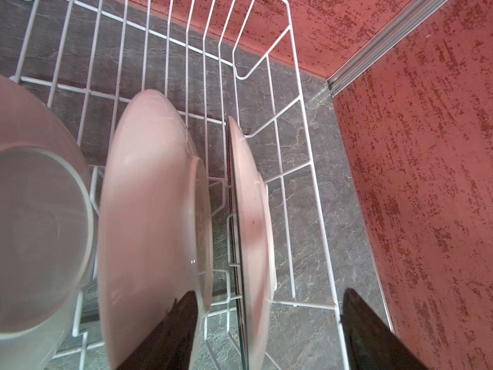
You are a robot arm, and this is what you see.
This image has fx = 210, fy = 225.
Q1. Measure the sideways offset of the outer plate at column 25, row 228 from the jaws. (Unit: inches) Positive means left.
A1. 5.6

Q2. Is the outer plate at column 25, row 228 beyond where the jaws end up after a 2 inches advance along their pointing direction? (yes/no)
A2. No.

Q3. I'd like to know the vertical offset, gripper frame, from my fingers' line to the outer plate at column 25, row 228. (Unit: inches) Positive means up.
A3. 0.4

